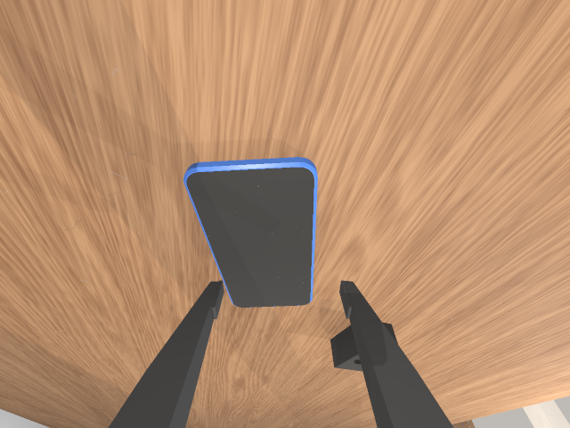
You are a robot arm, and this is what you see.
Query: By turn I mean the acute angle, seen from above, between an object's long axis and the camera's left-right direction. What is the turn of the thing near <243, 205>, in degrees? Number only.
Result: 87
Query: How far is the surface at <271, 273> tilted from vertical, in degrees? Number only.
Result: 90
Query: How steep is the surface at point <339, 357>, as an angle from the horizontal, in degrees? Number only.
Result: 90
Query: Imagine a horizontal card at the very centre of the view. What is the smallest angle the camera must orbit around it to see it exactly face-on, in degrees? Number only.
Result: 43
